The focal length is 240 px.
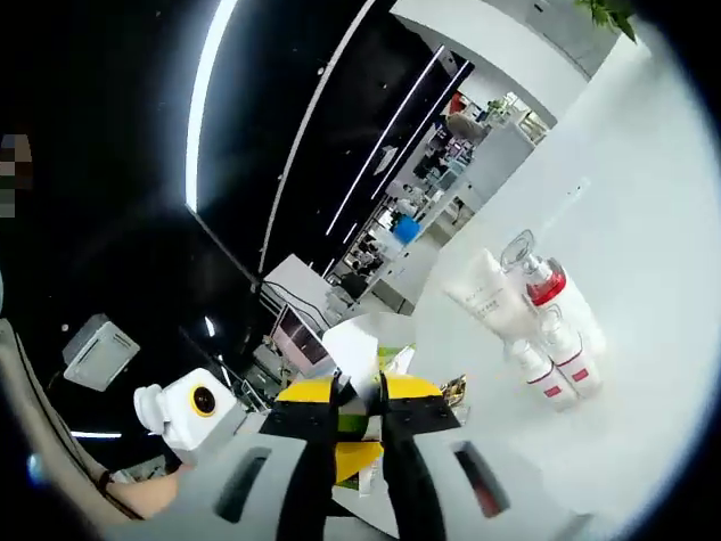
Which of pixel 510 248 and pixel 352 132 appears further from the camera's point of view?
pixel 352 132

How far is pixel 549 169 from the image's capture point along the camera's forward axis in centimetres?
50.0

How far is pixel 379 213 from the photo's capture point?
572.9cm

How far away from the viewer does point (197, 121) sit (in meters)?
1.13

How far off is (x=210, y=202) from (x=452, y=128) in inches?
144.76

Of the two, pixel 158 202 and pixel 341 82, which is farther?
pixel 341 82

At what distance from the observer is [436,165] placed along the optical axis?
4.43 meters

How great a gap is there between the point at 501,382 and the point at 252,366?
5.18 m

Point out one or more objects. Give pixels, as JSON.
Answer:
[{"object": "white table", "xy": [635, 224]}]

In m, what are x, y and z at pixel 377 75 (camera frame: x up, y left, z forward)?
(2.868, -0.256, 2.663)

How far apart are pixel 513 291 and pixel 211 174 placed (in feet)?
8.75

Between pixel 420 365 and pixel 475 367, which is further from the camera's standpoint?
pixel 420 365

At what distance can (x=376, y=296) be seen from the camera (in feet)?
12.99

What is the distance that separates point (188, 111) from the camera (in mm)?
1143

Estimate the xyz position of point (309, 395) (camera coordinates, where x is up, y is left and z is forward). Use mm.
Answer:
(-49, 20, 84)

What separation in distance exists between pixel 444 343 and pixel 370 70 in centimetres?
353.3

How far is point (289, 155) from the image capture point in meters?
2.75

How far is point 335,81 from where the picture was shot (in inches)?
88.94
